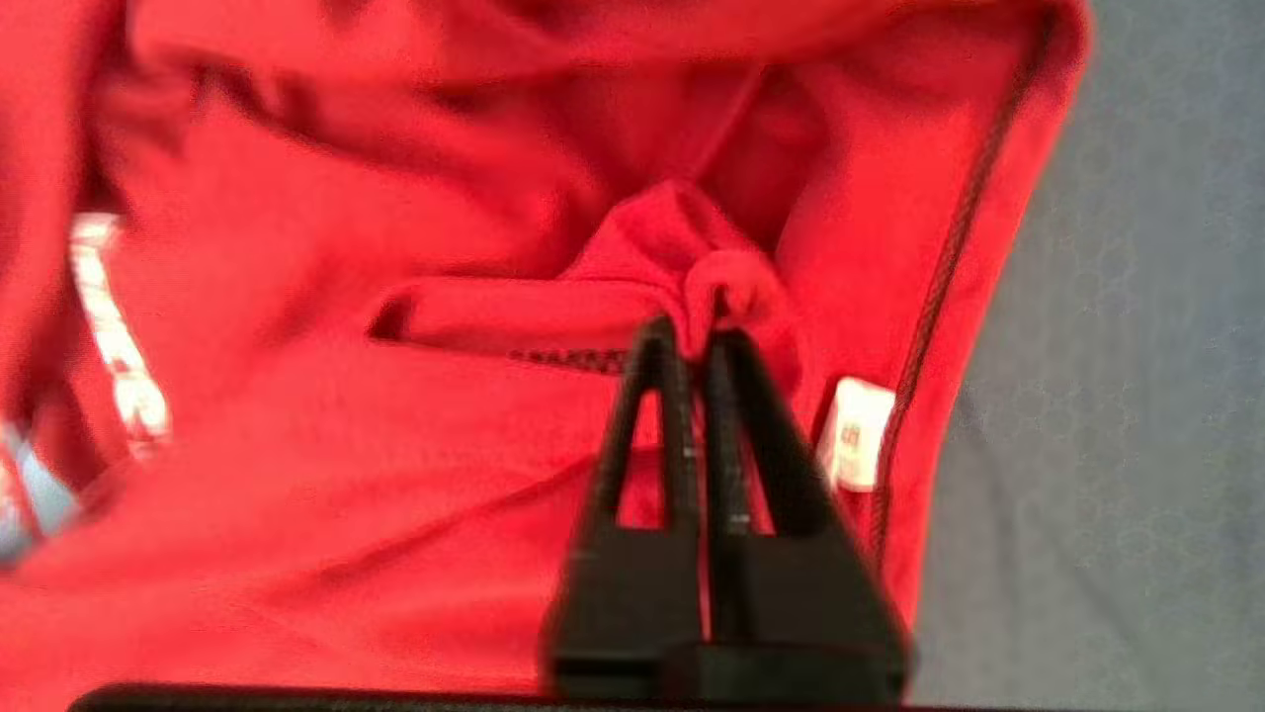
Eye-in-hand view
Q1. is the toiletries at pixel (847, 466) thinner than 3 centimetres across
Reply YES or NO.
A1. toiletries not visible

Q2. Point to a white label.
A2. (856, 435)

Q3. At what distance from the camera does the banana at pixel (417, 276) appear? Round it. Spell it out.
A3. no banana in this image

